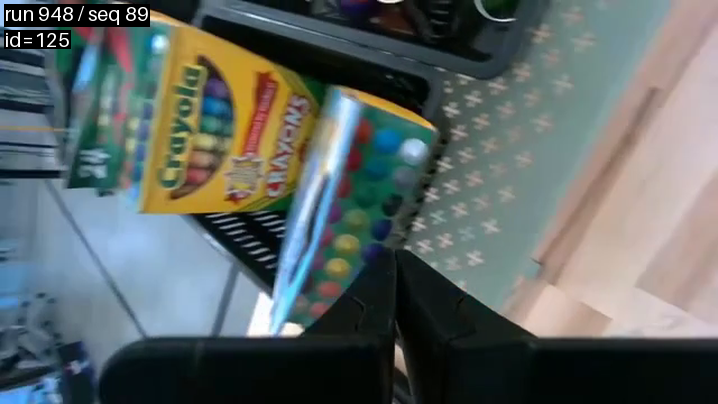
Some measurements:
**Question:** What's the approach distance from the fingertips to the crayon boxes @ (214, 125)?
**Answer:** 4.9 centimeters

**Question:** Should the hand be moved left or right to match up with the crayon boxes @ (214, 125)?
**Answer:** Left

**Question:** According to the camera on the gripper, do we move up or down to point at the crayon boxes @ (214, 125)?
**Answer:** Up

